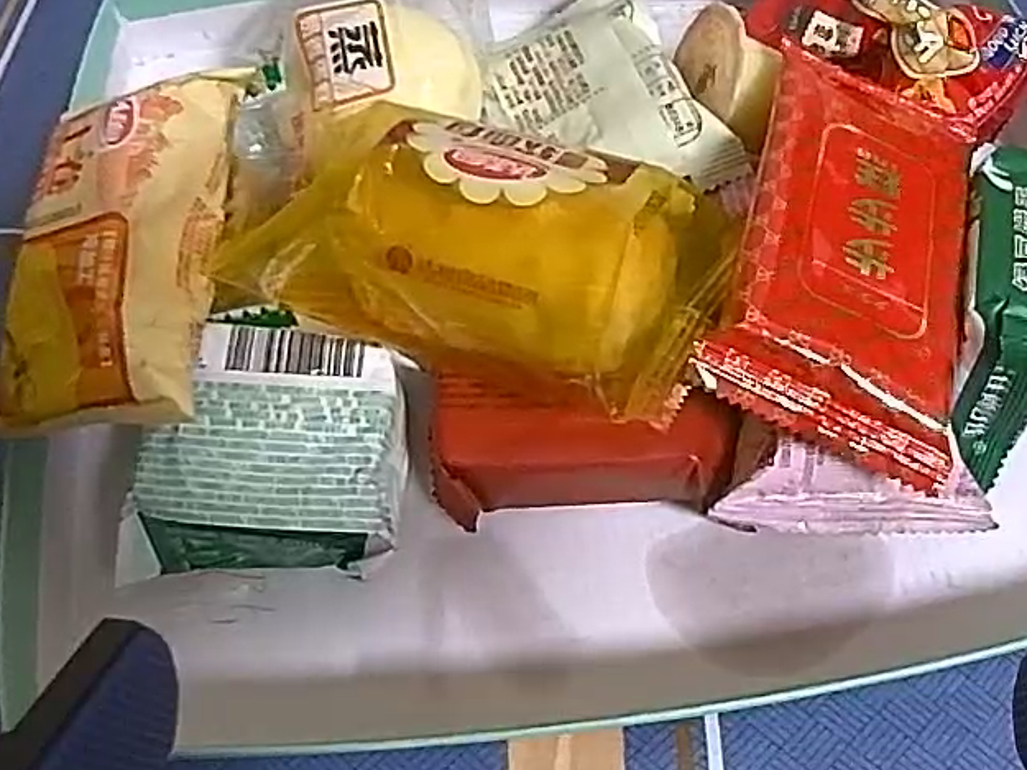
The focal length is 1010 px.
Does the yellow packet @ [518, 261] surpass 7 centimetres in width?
No.
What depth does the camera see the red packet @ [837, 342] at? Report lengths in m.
0.201 metres.
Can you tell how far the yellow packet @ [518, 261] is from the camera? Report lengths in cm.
19.6 centimetres.
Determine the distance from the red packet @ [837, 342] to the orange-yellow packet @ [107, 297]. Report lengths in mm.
149 millimetres.
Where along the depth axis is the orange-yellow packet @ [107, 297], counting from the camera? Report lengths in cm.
18.9 centimetres.
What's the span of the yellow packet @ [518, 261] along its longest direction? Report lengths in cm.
9.5 centimetres.
